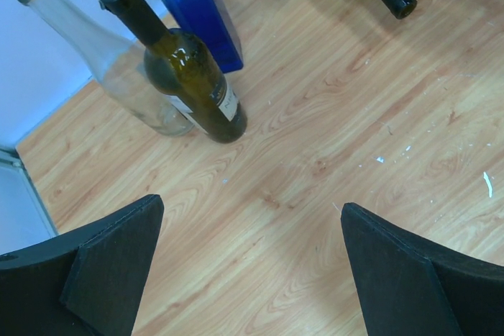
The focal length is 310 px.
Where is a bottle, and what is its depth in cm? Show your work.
Pixel: (186, 76)
Edge pixels: (149, 77), (202, 42)
Size in the image = √((202 - 149)² + (77 - 42)²) = 64 px
Real size ≈ 6.7 cm
Depth = focal length × real size / size in the image = 310 × 6.7 / 64 = 32.5 cm
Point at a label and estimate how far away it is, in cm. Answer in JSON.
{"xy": [228, 106], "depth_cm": 41.2}
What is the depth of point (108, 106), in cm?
58.4
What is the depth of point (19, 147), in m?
0.61
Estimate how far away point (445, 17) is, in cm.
47.4
